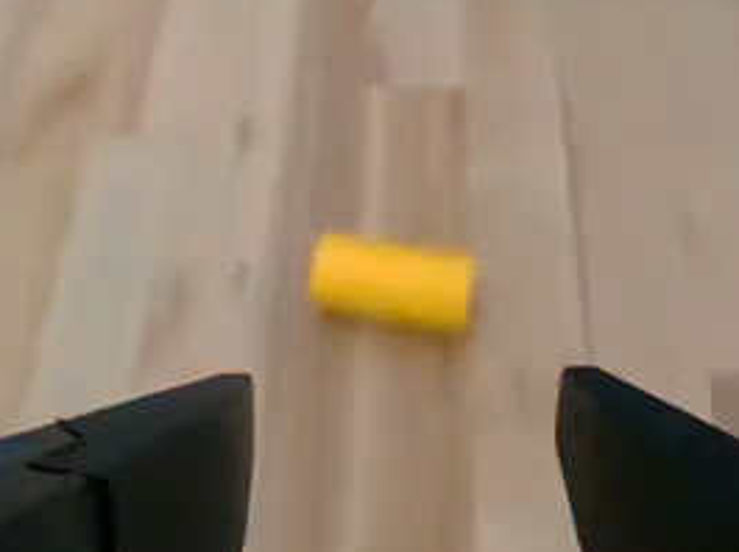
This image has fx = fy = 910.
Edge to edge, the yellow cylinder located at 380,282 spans 1.2 inches.
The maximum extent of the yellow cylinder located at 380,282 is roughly 2.4 inches.
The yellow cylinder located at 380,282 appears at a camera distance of 13.7 inches.
